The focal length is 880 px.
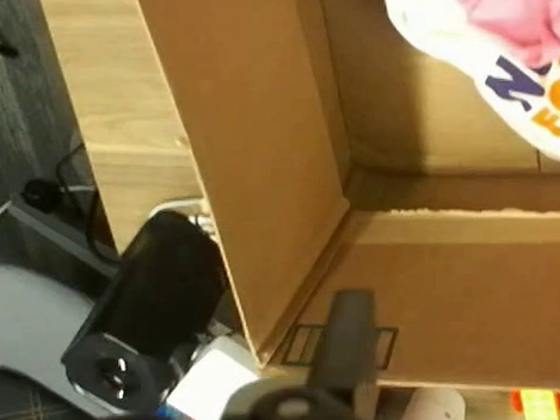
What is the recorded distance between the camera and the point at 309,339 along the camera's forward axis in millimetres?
618

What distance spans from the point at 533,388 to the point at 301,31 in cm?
31.8

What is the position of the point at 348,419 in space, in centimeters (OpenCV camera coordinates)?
(0.9, 2.7, 11.3)

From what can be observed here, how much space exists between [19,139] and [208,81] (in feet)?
5.020

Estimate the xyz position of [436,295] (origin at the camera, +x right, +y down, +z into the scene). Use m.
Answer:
(0.112, 0.061, 0.619)

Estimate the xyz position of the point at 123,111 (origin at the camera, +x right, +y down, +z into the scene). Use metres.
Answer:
(-0.143, -0.093, 0.866)

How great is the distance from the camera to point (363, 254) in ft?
2.220

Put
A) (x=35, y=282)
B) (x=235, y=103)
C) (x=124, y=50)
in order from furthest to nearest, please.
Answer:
(x=35, y=282), (x=124, y=50), (x=235, y=103)

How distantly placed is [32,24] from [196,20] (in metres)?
1.365

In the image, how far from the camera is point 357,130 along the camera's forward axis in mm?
777

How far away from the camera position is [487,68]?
0.628m

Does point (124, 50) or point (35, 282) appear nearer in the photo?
point (124, 50)

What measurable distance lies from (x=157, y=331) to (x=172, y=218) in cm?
13.2

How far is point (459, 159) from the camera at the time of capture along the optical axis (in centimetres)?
75.6

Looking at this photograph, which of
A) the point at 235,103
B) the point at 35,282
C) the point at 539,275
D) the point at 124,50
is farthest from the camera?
the point at 35,282

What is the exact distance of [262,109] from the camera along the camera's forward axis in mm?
595

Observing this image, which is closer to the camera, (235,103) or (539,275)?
(235,103)

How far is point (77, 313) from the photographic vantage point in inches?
56.20

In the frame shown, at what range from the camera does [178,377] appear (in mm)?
843

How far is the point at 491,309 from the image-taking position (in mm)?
594

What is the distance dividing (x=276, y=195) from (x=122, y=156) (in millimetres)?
322

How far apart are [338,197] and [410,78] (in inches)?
4.68
